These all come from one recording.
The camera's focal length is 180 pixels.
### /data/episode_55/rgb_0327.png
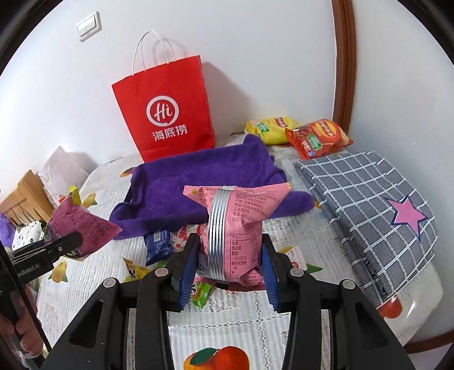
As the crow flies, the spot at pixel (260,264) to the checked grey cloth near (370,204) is 29 cm.
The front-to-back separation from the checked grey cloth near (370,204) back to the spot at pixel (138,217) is 9 cm.
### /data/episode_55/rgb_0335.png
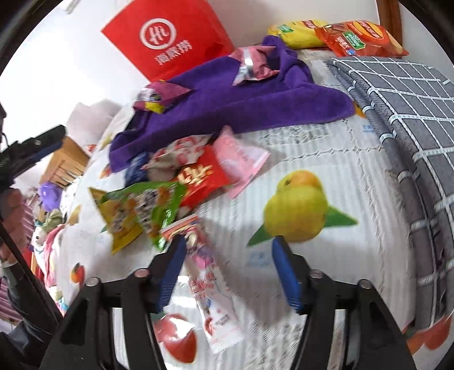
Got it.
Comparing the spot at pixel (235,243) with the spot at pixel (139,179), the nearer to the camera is the spot at pixel (235,243).
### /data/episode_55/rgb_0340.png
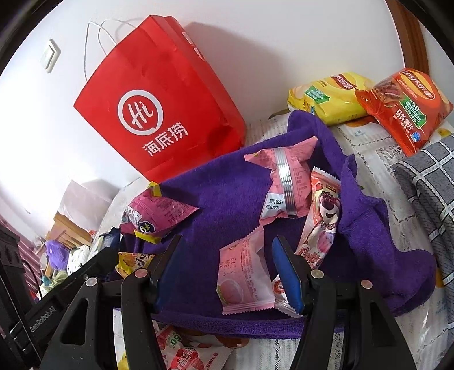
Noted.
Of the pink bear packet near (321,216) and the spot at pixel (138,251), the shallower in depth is the pink bear packet near (321,216).
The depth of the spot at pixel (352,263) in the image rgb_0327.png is 20 cm.
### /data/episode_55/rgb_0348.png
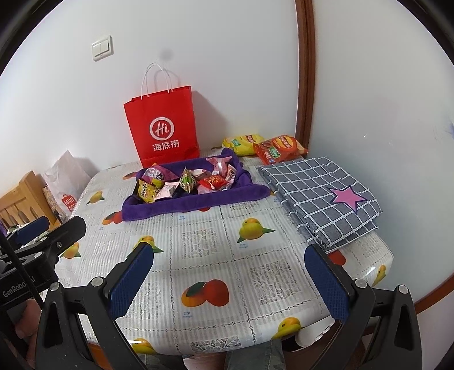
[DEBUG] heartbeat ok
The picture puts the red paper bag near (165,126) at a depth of 55 cm.
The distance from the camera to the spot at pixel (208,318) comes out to 23 cm.
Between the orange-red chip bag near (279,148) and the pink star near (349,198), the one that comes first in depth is the pink star.
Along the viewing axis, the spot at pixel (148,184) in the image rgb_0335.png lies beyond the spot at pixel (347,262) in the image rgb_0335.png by 7 cm.
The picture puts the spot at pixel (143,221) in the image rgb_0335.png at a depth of 16 cm.
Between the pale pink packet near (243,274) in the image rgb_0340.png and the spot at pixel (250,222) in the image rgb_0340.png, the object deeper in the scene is the spot at pixel (250,222) in the image rgb_0340.png.
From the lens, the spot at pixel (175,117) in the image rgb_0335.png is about 29 cm away.
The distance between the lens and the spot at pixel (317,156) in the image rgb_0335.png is 15 cm.
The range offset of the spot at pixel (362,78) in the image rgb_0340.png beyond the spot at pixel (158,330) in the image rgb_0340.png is 8 cm.
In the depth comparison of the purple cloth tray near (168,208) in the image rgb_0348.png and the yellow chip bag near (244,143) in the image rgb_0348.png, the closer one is the purple cloth tray.
